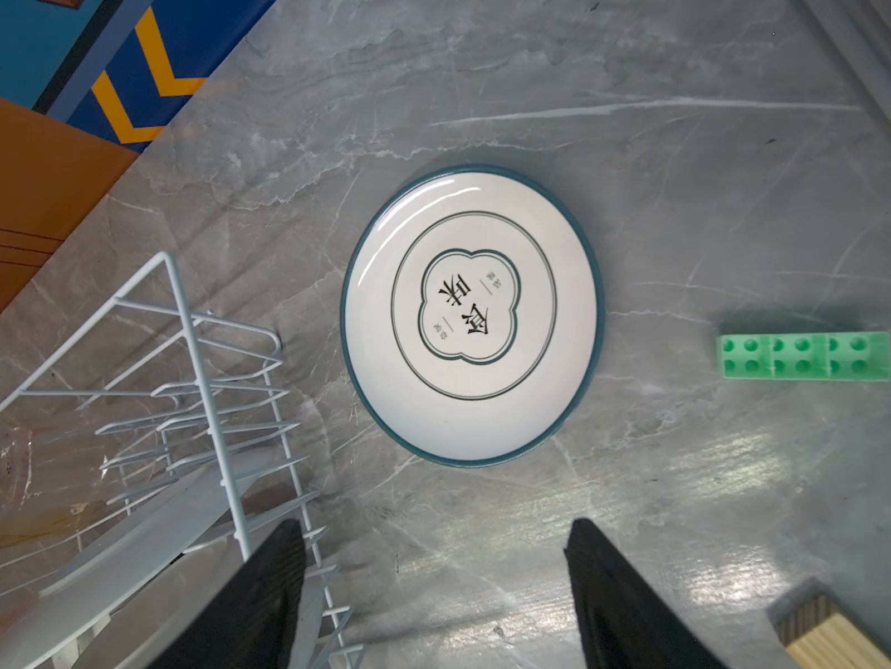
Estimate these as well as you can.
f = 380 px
Estimate the left/right move needed to align the gripper with the green studded block at x=806, y=355. [mm] right by 170
What is the depth gap between the gripper fingertips and the green studded block at x=806, y=355, along the approach direction only (mm)? 84
